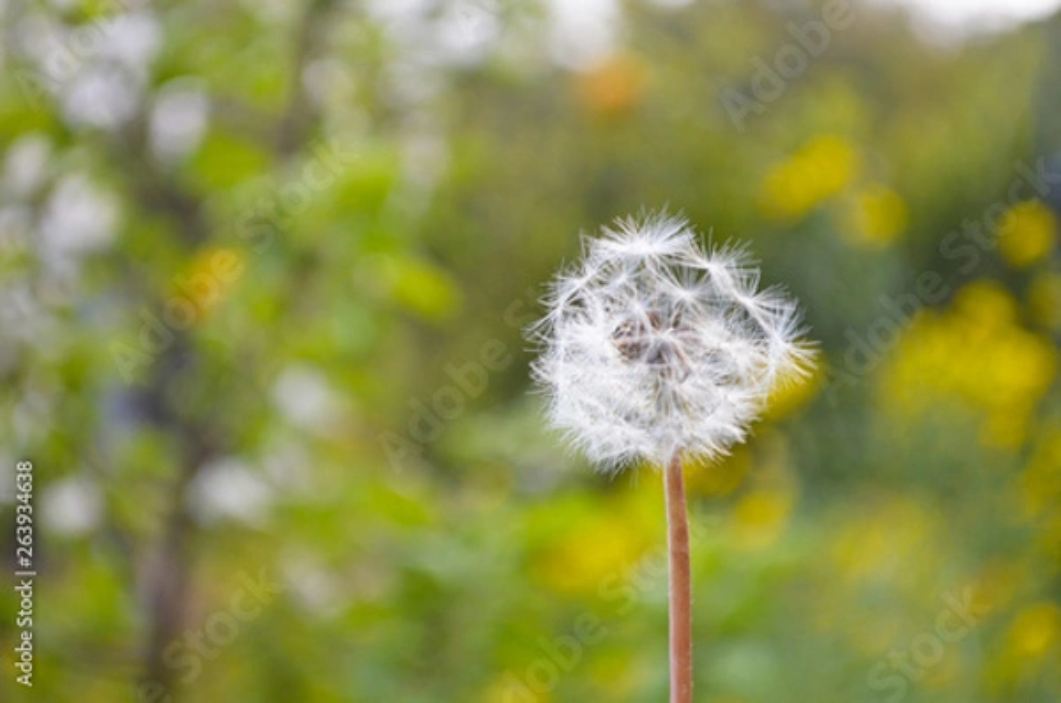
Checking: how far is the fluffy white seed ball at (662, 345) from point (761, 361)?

Between the fluffy white seed ball at (662, 345) and point (761, 361), the distance is 20 mm.

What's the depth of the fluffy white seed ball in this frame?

The fluffy white seed ball appears at a camera distance of 269 mm.

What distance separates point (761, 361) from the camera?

The camera depth at point (761, 361) is 280 mm.

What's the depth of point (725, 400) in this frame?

Relative to the camera, point (725, 400) sits at a depth of 278 mm.

